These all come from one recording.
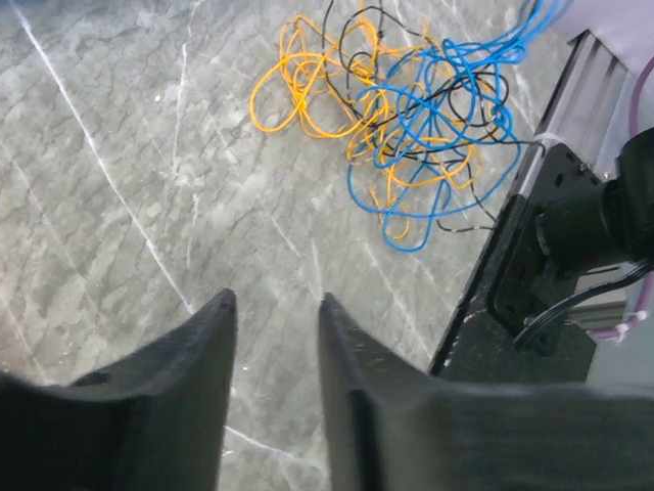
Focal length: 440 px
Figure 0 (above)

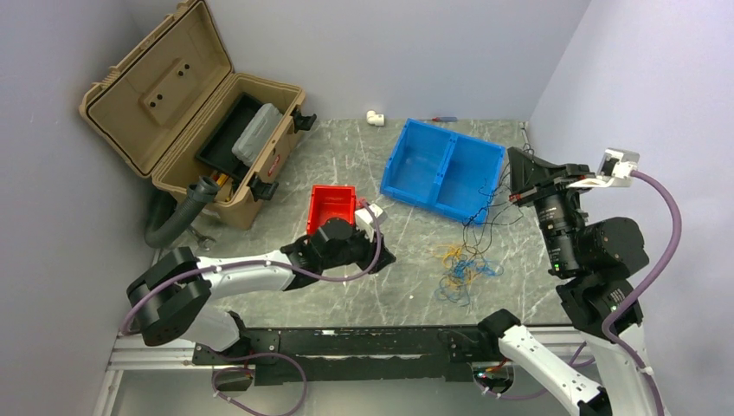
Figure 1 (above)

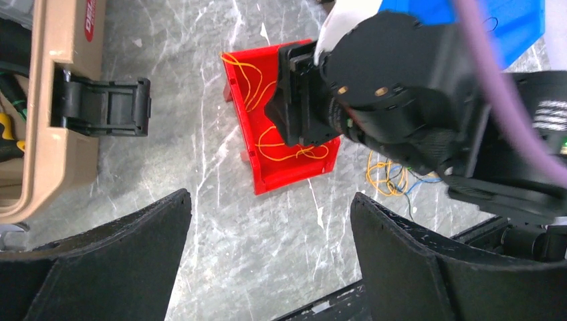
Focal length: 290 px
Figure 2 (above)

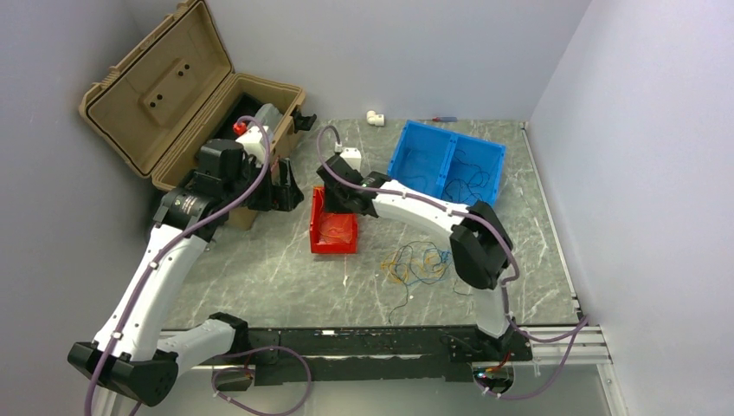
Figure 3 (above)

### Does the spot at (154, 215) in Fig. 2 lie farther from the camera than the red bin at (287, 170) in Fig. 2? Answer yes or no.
No.

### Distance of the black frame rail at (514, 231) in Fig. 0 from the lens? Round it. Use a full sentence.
From where the picture was taken, the black frame rail at (514, 231) in Fig. 0 is about 38 cm away.

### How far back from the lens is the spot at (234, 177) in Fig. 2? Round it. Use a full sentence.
The spot at (234, 177) in Fig. 2 appears at a camera distance of 42 cm.

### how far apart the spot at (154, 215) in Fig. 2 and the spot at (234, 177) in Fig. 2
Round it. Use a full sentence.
The spot at (154, 215) in Fig. 2 and the spot at (234, 177) in Fig. 2 are 31 cm apart.

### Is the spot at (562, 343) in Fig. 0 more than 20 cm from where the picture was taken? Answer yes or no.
Yes.

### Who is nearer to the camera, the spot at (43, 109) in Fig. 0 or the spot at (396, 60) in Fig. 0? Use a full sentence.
Between the spot at (43, 109) in Fig. 0 and the spot at (396, 60) in Fig. 0, the one more in the foreground is the spot at (43, 109) in Fig. 0.

